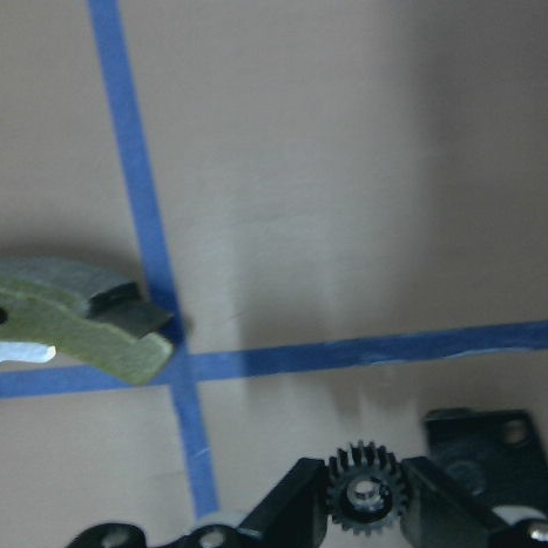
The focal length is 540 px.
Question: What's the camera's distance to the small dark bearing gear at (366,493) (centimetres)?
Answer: 14.3 cm

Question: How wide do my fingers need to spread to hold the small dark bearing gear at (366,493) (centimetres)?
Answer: 2.0 cm

